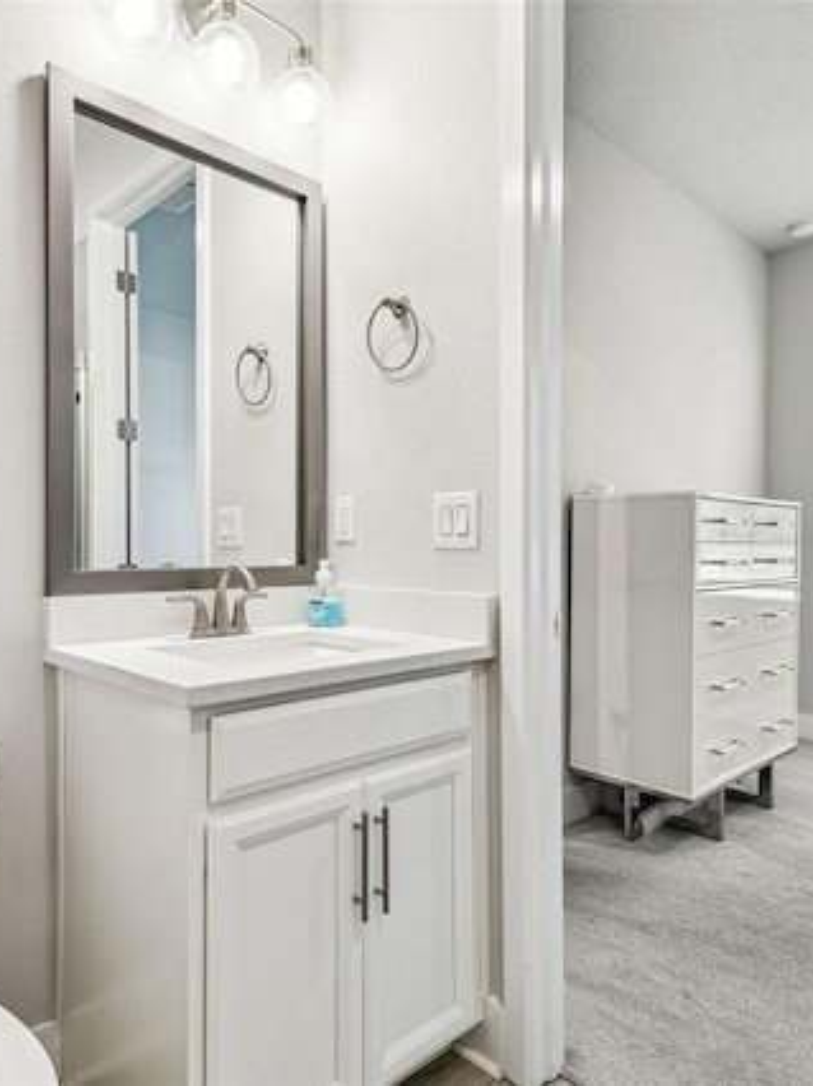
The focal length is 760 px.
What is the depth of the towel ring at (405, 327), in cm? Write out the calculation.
Edge pixels: (393, 295), (393, 377)
True span ≈ 18.4 cm
Span in pixels = 377 - 295 = 82 px
Depth = focal length × true span / span in pixels = 760 × 18.4 / 82 = 170.5 cm
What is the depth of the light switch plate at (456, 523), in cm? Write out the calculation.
Edge pixels: (456, 491), (456, 550)
True span ≈ 12.5 cm
Span in pixels = 550 - 491 = 59 px
Depth = focal length × true span / span in pixels = 760 × 12.5 / 59 = 161.0 cm
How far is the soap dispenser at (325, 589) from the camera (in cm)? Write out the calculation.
Edge pixels: (326, 558), (325, 627)
True span ≈ 16.8 cm
Span in pixels = √((326 - 325)² + (627 - 558)²) = 69 px
Depth = focal length × true span / span in pixels = 760 × 16.8 / 69 = 185.0 cm
